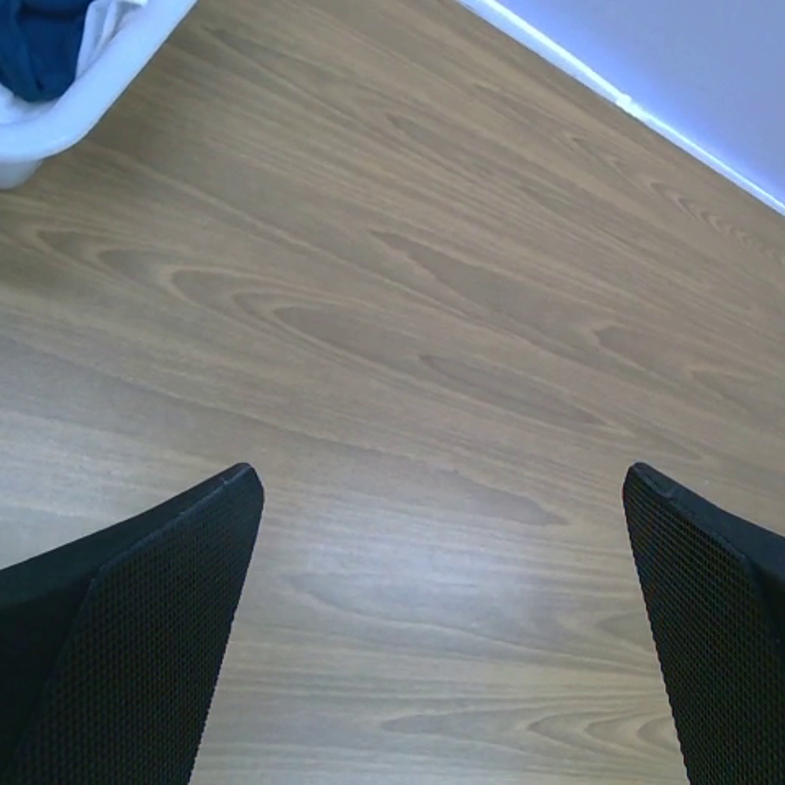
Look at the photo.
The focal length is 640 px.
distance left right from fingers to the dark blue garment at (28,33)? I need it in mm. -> Best guess: 178 mm to the left.
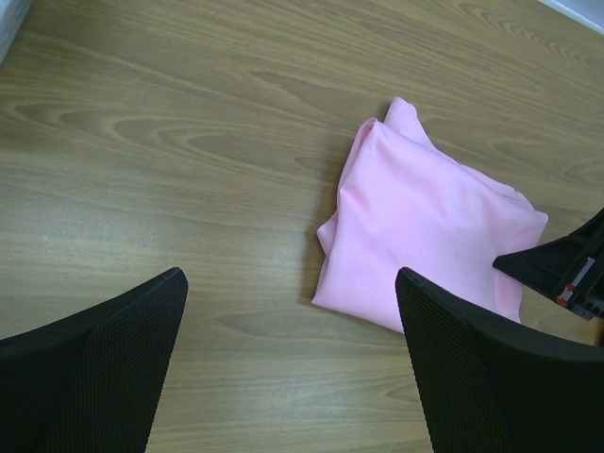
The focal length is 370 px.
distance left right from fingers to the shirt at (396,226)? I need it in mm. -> Best guess: 92 mm to the right.
